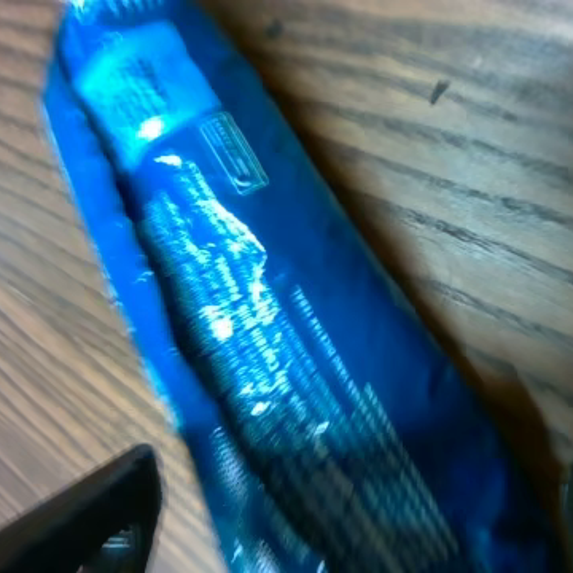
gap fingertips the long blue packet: 10 millimetres
